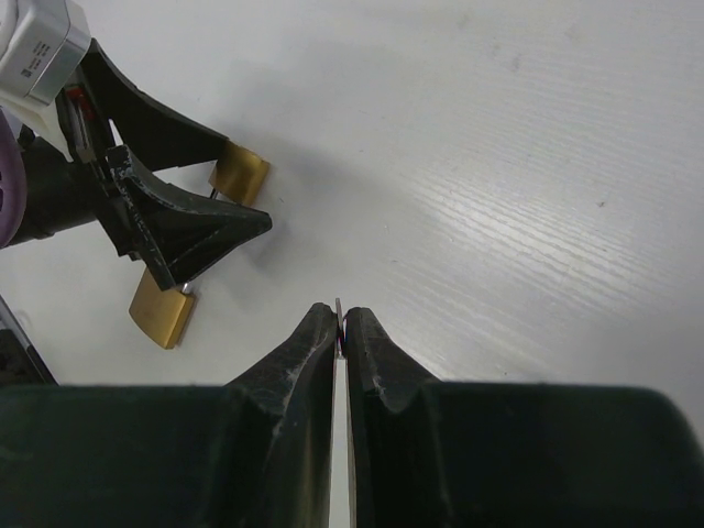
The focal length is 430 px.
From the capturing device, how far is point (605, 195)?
213 millimetres

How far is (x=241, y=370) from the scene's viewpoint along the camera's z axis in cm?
32.8

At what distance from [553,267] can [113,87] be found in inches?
11.59

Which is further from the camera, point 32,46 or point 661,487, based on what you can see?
point 32,46

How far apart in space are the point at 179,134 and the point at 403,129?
0.173m

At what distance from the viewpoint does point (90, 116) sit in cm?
25.0

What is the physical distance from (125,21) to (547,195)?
496 millimetres

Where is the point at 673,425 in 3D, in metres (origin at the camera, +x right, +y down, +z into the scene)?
(0.025, 0.013, 0.033)

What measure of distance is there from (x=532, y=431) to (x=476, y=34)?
0.913 feet

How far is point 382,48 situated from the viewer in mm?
293

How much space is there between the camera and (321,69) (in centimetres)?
31.9

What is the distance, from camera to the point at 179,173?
1.292 ft

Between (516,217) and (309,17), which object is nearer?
(516,217)

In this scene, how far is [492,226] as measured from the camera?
0.791 feet

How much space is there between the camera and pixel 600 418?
3.3 centimetres

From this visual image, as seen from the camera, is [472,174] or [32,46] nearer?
[32,46]

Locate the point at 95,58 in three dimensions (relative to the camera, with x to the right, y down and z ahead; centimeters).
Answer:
(-15.9, -12.6, 26.7)
